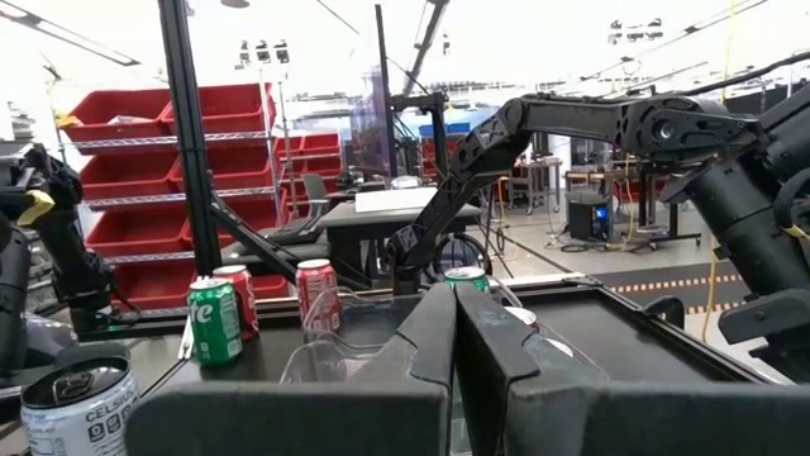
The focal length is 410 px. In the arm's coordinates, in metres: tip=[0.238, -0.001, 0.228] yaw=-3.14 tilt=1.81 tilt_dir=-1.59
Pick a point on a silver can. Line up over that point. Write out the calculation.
Silver can: at (80, 400)
Going straight down, the gripper lands: below the picture
Error right in the picture ≈ -0.223 m
Error up in the picture ≈ 0.127 m
Picture right, in the arm's axes = (cos(yaw), sin(yaw)) = (cos(-3.14), sin(-3.14)) = (-1.000, -0.002)
Picture up, in the arm's axes = (-sin(yaw), cos(yaw)) = (0.002, -1.000)
Move = error right × picture right + error up × picture up = -0.223 × (-1.000, -0.002) + 0.127 × (0.002, -1.000) = (0.223, -0.127) m
New position = tip + move = (0.238, -0.001) + (0.223, -0.127) = (0.461, -0.128) m
Length of the move = √(0.223² + (-0.127)²) = 0.257 m
Lined up already (within 0.02 m)? 0.257 ≥ 0.02, so no
